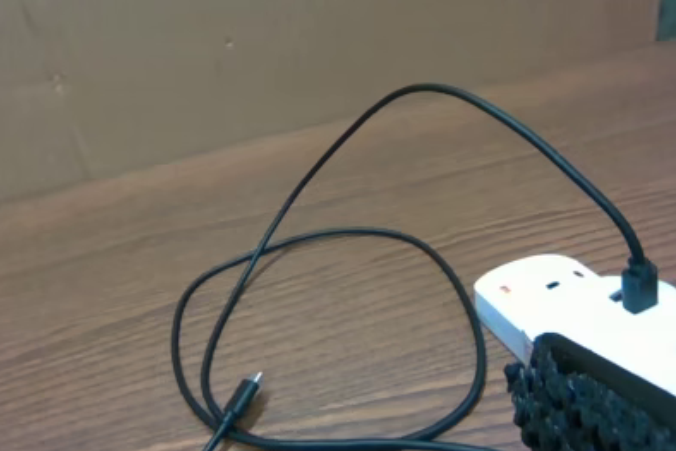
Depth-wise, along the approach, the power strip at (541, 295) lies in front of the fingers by 17.0 cm.
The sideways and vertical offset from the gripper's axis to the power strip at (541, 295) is 15.2 cm right and 12.3 cm down.
